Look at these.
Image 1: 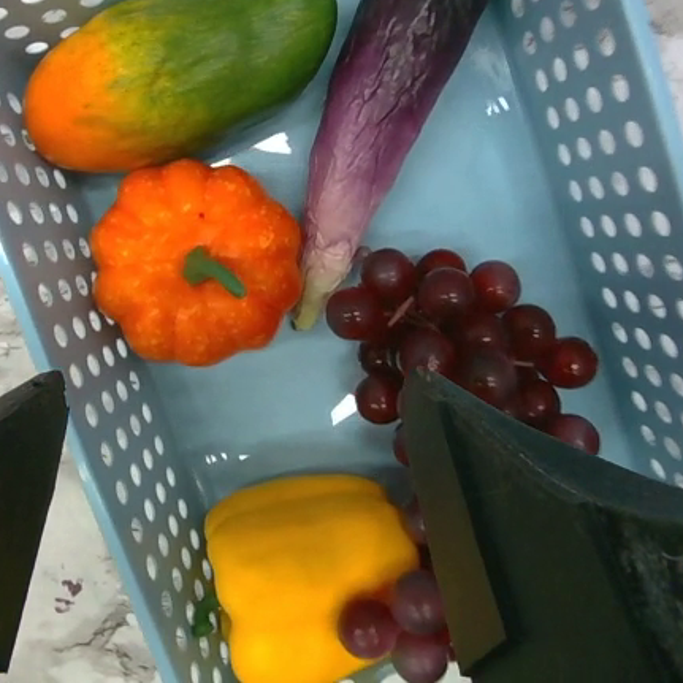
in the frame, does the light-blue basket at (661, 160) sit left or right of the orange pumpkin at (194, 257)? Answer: right
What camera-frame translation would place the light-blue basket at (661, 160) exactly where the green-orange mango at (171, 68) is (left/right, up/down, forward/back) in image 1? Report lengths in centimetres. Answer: left: 15.0 cm, up: 3.6 cm, forward: 2.2 cm
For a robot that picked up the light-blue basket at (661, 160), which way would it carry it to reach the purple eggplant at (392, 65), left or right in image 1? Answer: left
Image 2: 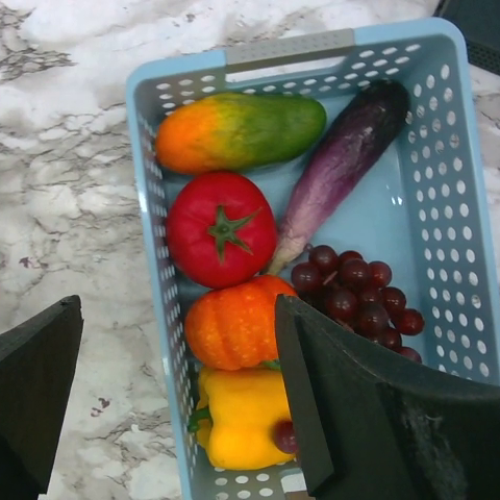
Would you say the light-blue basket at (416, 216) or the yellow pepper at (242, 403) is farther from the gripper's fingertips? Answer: the light-blue basket
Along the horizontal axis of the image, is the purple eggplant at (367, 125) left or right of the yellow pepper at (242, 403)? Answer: right
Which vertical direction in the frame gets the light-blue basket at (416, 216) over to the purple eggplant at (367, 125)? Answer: up
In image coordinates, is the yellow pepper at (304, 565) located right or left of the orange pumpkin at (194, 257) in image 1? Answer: right
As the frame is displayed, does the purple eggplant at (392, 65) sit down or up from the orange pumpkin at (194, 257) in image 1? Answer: up
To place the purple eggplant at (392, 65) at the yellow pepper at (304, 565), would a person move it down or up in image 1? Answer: down
